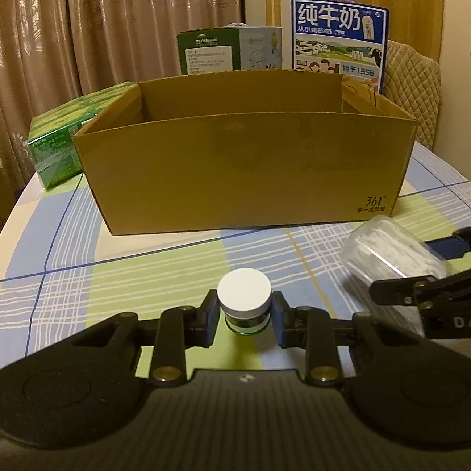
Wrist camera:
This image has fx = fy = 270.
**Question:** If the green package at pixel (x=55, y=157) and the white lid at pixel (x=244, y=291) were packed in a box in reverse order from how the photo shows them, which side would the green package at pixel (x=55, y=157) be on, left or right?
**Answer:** Right

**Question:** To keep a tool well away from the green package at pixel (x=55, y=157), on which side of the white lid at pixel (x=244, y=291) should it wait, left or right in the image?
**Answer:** Right

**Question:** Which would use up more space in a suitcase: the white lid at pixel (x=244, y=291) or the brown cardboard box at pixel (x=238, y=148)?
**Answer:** The brown cardboard box

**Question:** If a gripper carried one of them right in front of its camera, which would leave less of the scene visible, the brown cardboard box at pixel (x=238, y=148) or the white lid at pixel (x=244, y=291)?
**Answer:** The brown cardboard box

